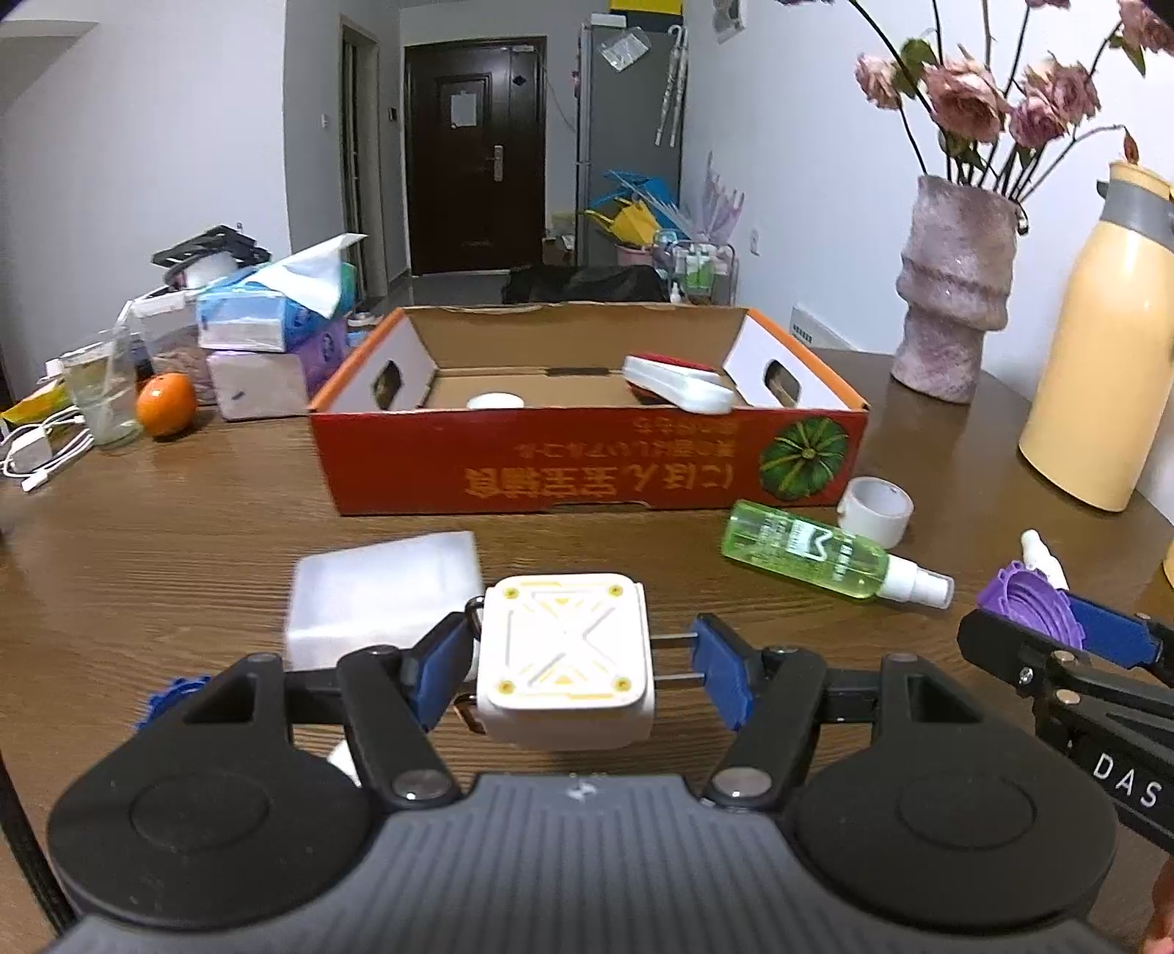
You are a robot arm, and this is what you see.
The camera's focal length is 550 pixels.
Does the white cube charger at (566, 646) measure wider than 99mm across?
No.

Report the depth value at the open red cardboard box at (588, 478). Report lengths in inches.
Looks like 12.0in.

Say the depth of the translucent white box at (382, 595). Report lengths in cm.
I'd estimate 20.4cm.

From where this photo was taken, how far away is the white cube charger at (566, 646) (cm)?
12.5cm.

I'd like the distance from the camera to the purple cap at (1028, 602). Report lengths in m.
The purple cap at (1028, 602) sits about 0.157m away.

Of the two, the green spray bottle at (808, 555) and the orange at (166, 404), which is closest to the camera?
The green spray bottle, it seems.

